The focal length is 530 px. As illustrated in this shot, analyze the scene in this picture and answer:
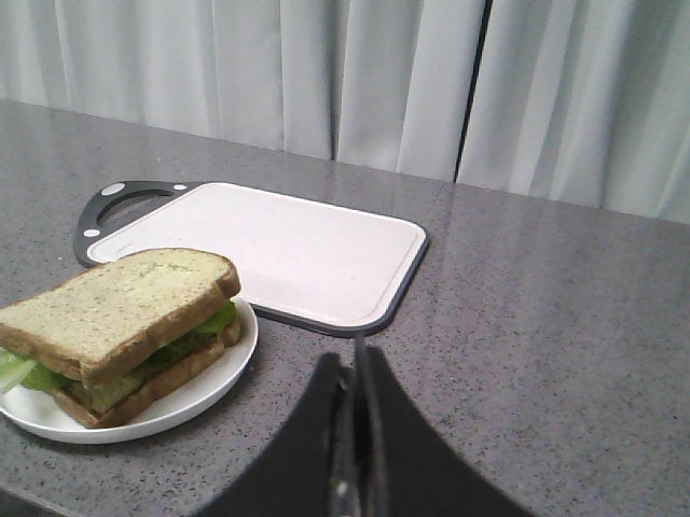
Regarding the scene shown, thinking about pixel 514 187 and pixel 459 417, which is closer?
pixel 459 417

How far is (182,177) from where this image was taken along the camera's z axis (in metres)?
0.738

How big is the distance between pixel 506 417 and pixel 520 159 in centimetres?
48.8

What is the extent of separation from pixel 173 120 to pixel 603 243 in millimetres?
707

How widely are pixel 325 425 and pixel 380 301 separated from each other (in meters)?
0.401

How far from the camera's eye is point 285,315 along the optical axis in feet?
1.474

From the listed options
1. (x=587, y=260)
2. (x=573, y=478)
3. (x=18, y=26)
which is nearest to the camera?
(x=573, y=478)

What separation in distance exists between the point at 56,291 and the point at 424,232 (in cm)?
38.8

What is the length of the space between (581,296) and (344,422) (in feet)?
1.637

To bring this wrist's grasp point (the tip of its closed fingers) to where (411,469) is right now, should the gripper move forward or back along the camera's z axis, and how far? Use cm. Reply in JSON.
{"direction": "back", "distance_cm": 4.6}

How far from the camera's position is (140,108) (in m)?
0.944

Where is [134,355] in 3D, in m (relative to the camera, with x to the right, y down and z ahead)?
(-0.119, 0.063, 0.307)

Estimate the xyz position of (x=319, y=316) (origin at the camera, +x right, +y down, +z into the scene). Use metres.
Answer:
(-0.019, 0.060, 0.452)

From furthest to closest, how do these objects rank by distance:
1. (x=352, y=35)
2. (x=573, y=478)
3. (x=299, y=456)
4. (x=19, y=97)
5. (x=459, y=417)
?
(x=19, y=97), (x=352, y=35), (x=459, y=417), (x=573, y=478), (x=299, y=456)

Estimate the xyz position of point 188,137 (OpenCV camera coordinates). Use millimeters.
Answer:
(-262, -186, 909)

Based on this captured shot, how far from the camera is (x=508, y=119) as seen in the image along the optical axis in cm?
74.9

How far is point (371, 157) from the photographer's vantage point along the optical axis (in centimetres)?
84.2

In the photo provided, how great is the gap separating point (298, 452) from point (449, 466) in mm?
21

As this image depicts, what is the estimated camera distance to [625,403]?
1.289 ft

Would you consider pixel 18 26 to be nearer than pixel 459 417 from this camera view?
No

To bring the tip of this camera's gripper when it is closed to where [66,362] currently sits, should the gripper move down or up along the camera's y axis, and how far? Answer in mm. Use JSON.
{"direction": "down", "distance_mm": 33}

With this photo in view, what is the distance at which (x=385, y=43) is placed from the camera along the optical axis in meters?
0.760

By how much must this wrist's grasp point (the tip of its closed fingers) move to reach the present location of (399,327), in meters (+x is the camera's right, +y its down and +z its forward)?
(0.047, 0.039, 0.341)

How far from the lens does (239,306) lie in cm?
43.6

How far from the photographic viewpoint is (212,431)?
0.342m

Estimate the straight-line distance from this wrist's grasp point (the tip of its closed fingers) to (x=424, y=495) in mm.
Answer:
53

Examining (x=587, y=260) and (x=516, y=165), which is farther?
(x=516, y=165)
